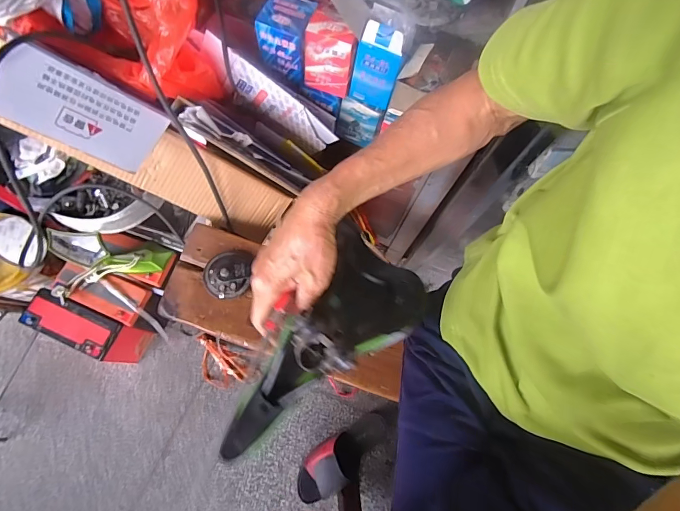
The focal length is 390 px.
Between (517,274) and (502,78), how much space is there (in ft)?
0.58

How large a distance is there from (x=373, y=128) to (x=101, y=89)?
13.94 inches

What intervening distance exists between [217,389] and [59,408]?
1.139 feet

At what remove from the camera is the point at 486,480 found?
13.77 inches

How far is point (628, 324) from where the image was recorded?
8.86 inches

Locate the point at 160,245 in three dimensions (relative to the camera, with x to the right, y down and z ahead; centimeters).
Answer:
(-37.1, -2.0, 80.3)

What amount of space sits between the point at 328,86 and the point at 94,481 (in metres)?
0.92

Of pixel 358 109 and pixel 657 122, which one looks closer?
pixel 657 122

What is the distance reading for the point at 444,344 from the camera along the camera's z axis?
0.42 meters

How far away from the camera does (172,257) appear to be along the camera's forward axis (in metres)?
0.80

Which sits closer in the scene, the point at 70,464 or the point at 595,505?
the point at 595,505

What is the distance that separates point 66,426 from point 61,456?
5.8 centimetres

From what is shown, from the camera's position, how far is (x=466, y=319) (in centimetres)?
40.2

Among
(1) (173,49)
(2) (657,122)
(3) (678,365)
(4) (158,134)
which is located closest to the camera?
(2) (657,122)

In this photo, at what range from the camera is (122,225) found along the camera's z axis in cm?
72.3

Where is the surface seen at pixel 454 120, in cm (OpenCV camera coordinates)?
(9.9, -11.6, 33.6)

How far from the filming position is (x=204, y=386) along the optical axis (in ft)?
2.93

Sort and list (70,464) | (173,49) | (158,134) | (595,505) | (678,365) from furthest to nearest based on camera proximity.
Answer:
(70,464) → (158,134) → (173,49) → (595,505) → (678,365)

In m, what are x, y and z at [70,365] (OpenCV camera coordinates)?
(-0.618, 0.252, 0.892)

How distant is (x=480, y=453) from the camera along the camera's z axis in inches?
14.65

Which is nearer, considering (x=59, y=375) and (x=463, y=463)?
(x=463, y=463)

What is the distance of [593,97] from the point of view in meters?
0.18

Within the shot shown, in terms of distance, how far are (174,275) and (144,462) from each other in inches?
20.97
